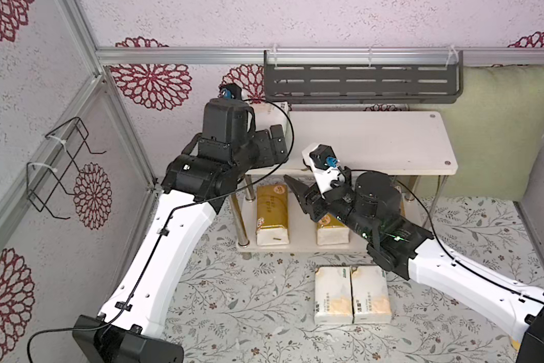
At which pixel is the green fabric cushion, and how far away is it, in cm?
(492, 131), 100.1 cm
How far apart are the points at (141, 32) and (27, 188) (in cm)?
45.8
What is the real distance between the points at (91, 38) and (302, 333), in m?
0.86
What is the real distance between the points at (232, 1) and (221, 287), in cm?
68.9
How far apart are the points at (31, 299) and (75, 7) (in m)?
0.63
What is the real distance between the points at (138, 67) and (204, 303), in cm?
62.9
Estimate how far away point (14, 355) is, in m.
0.72
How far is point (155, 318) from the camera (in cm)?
45.2
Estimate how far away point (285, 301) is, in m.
0.97
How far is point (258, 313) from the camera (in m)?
0.95
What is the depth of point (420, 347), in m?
0.89
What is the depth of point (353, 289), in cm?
93.1
